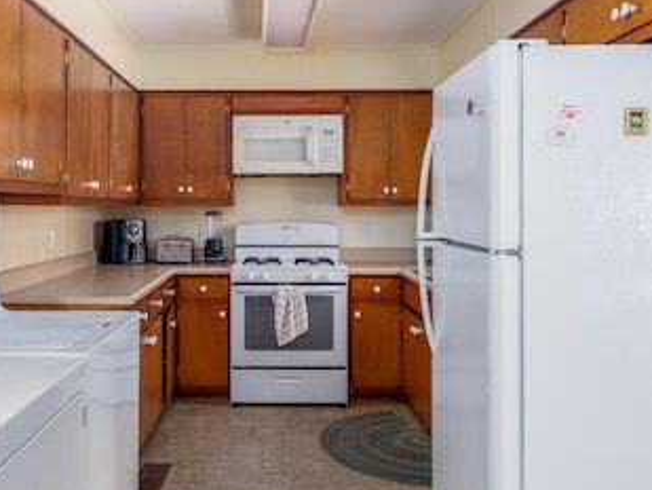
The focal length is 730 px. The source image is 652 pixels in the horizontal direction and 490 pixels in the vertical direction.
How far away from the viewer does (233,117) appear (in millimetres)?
5196

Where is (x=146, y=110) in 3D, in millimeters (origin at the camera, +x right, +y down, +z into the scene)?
(-1284, -947, 5151)

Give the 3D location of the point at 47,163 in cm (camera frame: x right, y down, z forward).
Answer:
(-110, -32, 281)

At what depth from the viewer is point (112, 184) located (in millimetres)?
4112

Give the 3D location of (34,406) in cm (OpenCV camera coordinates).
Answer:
(-57, 31, 136)

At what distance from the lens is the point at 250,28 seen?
4.88 meters

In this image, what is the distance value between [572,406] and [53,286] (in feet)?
8.24

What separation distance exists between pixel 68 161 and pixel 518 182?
6.60ft

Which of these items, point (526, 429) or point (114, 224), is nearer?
point (526, 429)

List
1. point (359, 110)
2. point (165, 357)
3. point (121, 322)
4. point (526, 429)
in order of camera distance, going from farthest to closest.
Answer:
point (359, 110)
point (165, 357)
point (121, 322)
point (526, 429)

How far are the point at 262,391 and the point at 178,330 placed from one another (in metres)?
0.70

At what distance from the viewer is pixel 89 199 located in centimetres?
357

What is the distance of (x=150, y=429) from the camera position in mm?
3944

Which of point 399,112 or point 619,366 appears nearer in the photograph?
point 619,366

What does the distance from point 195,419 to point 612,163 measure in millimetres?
3171

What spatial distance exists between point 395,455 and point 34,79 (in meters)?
2.57

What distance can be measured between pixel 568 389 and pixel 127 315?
1401 mm

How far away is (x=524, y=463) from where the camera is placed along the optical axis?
1956 mm

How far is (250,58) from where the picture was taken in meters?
5.38

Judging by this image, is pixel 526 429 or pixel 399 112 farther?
pixel 399 112

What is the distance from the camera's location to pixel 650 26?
7.60 feet

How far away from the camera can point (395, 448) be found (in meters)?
3.99

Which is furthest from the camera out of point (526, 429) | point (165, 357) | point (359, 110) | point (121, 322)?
point (359, 110)
